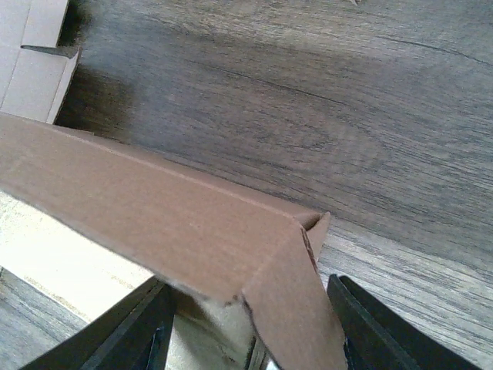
For alignment with the cardboard @ 225,242, how should the TCP move sideways and vertically in the tool frame, in millimeters?
left 7 and up 23

